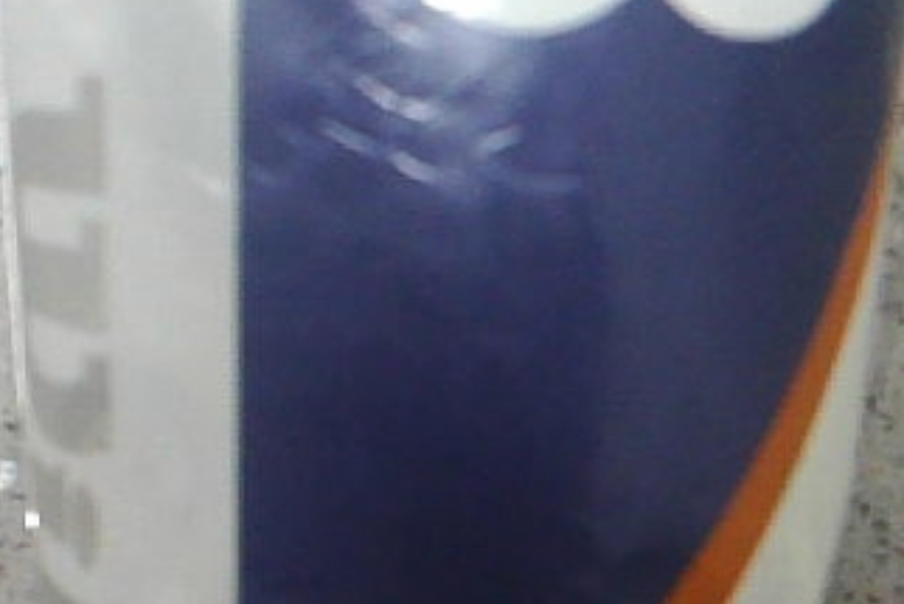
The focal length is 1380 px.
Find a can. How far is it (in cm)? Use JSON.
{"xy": [425, 414], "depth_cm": 7.4}
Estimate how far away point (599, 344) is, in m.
0.075
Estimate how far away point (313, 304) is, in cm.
7.3
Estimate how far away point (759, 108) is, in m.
0.074
